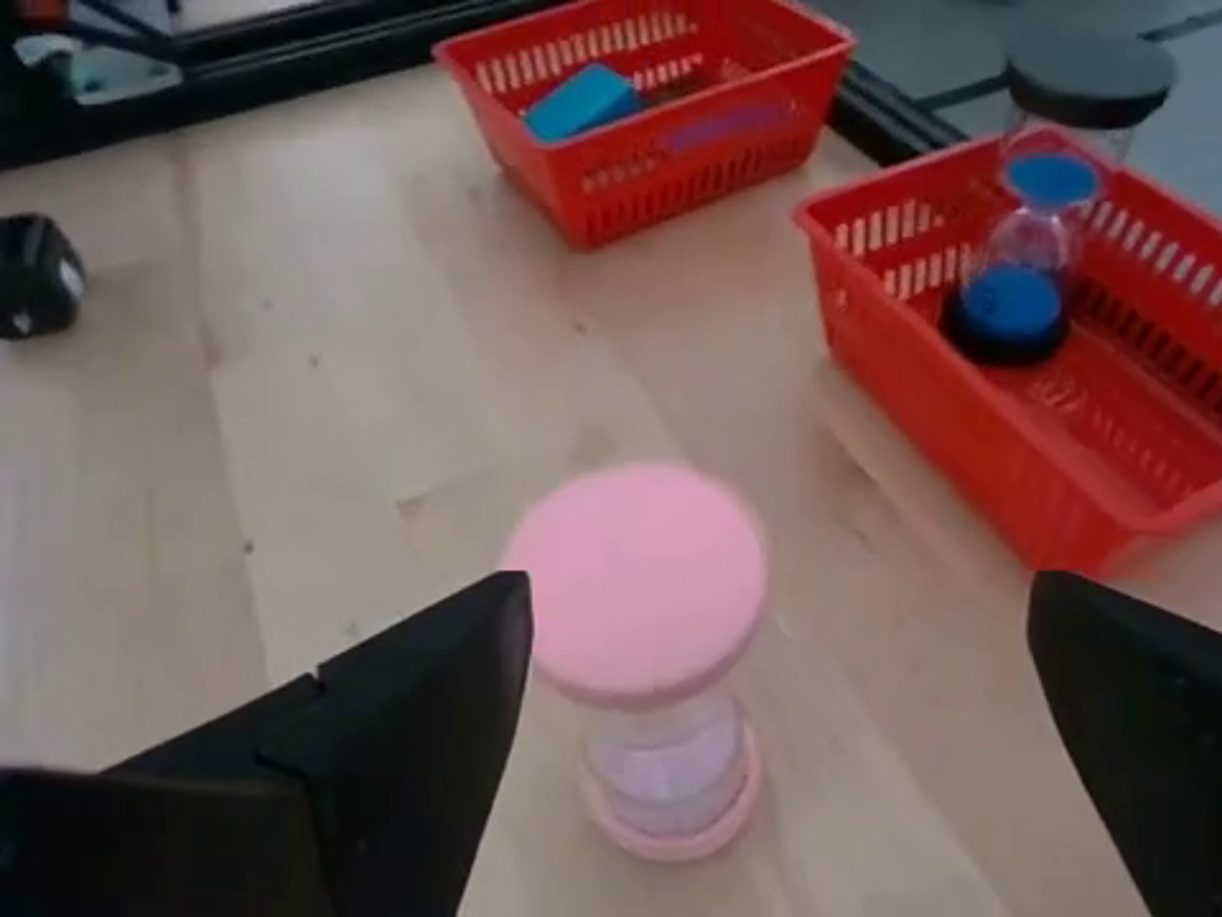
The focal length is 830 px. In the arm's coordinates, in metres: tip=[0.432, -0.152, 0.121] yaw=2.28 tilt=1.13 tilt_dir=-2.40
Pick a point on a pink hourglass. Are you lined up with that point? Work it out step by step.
Pink hourglass: pixel (640, 648)
Spot straight below the gripper: (779, 884)
Error right in the image ≈ -0.021 m
Error up in the image ≈ 0.005 m
Image right, in the arm's axes = (cos(yaw), sin(yaw)) = (cos(2.28), sin(2.28)) = (-0.651, 0.759)
Image up, in the arm's axes = (-sin(yaw), cos(yaw)) = (-0.759, -0.651)
Move = error right × image right + error up × image up = -0.021 × (-0.651, 0.759) + 0.005 × (-0.759, -0.651) = (0.010, -0.019) m
New position = tip + move = (0.432, -0.152) + (0.010, -0.019) = (0.442, -0.171) m
Distance to move = √(0.010² + (-0.019)²) = 0.021 m
Lined up (within 0.02 m)? 0.021 ≥ 0.02, so no
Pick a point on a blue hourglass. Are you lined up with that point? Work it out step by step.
Blue hourglass: pixel (1017, 235)
Spot straight below the gripper: (779, 884)
Error right in the image ≈ 0.092 m
Error up in the image ≈ 0.184 m
Image right, in the arm's axes = (cos(yaw), sin(yaw)) = (cos(2.28), sin(2.28)) = (-0.651, 0.759)
Image up, in the arm's axes = (-sin(yaw), cos(yaw)) = (-0.759, -0.651)
Move = error right × image right + error up × image up = 0.092 × (-0.651, 0.759) + 0.184 × (-0.759, -0.651) = (-0.200, -0.050) m
New position = tip + move = (0.432, -0.152) + (-0.200, -0.050) = (0.232, -0.202) m
Distance to move = √((-0.200)² + (-0.050)²) = 0.206 m
Lined up (within 0.02 m)? 0.206 ≥ 0.02, so no
